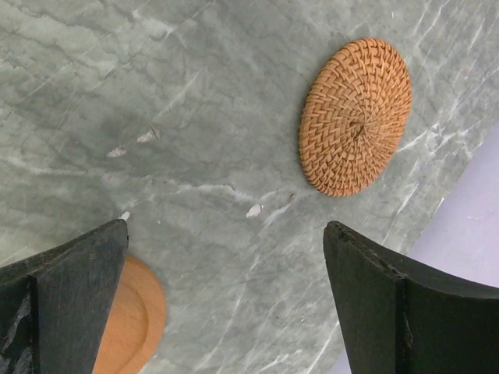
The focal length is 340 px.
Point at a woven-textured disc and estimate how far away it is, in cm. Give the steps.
Location: (356, 111)
Endpoints: (318, 189), (390, 45)
Span in the image = sqrt((390 - 318)**2 + (189 - 45)**2) = 161 px
Actual span ~ 9.7 cm
Distance = focal length * actual span / span in the image = 340 * 9.7 / 161 = 20.5 cm
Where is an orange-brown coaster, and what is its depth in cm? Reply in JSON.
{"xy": [138, 313], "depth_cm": 17.4}
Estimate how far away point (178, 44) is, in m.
0.143
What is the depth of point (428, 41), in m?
0.231
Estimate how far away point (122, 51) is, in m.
0.132
